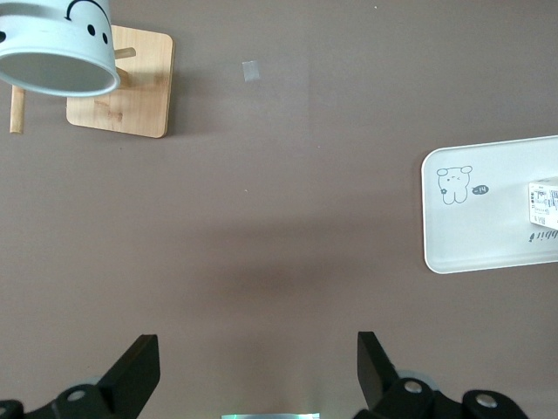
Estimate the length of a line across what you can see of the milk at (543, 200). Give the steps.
Actual size: about 7.7 cm
Opposite edges: (543, 180), (543, 226)
Apparent size = 226 - 180 = 46 px
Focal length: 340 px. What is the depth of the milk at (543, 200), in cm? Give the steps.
Depth = focal length * actual size / apparent size = 340 * 7.7 / 46 = 56.9 cm
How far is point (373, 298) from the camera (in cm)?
60.9
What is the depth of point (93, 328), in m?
0.62
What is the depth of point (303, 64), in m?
0.54
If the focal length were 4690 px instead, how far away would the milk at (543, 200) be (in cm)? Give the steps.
Depth = focal length * actual size / apparent size = 4690 * 7.7 / 46 = 785.1 cm
